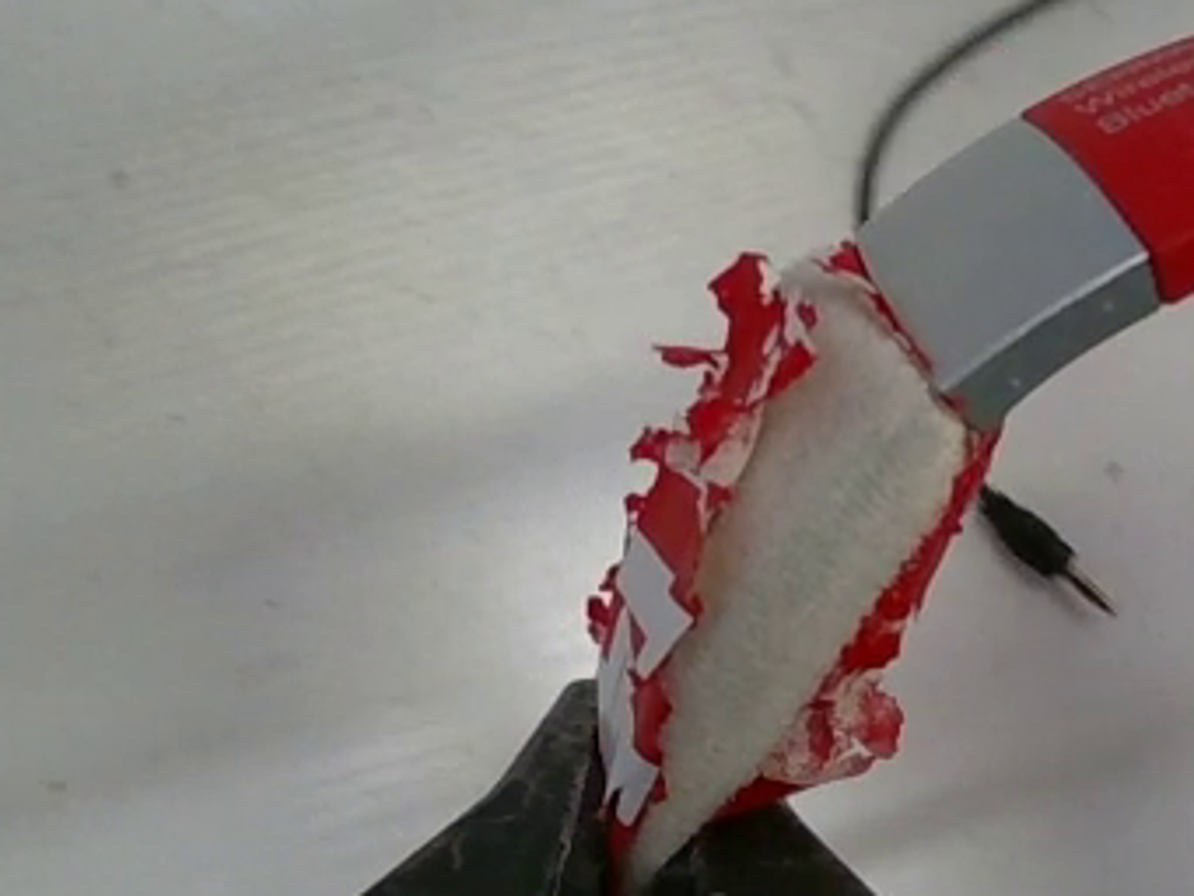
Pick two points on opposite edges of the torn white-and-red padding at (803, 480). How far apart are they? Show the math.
Real size ≈ 3.9 cm
Endpoints: (701, 823), (865, 273)
Size in the image = √((865 − 701)² + (823 − 273)²) = 574 px
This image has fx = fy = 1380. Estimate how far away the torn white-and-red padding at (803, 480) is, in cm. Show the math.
Depth = focal length × real size ÷ size in the image = 1380 × 3.9 ÷ 574 = 9.4 cm
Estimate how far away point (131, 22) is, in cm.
21.5
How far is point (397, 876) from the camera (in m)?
0.10
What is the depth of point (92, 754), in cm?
22.8
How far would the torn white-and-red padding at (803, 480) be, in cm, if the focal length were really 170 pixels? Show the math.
Depth = focal length × real size ÷ size in the image = 170 × 3.9 ÷ 574 = 1.2 cm
